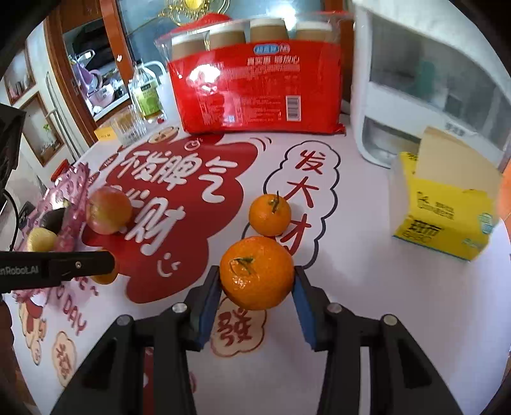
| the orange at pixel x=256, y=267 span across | 4.3 centimetres. |
